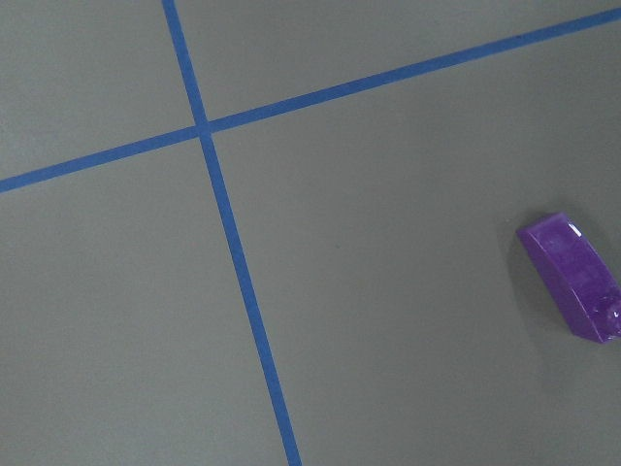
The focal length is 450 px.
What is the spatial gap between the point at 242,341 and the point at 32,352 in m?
0.17

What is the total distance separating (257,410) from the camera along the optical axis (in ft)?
1.18

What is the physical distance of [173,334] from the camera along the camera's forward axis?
36.1 cm

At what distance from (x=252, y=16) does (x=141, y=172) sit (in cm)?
15.6

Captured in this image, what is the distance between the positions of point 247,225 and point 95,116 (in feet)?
0.50

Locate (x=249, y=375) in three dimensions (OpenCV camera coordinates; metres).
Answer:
(-0.049, 0.111, 0.360)

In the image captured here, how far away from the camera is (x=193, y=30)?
0.37 metres

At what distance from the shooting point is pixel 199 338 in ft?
1.18

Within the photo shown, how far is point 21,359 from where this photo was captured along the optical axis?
14.22 inches

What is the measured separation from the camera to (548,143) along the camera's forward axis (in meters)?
0.36

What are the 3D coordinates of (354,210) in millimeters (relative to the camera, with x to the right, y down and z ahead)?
(35, -21, 363)

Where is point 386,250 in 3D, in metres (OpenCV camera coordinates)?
(0.061, 0.012, 0.362)

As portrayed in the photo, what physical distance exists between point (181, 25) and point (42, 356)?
0.29 metres

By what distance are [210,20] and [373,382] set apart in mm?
321

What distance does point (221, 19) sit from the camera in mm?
369

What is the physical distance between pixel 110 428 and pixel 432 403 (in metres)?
0.26

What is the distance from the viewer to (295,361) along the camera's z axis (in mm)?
360

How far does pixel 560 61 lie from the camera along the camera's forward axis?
1.200ft
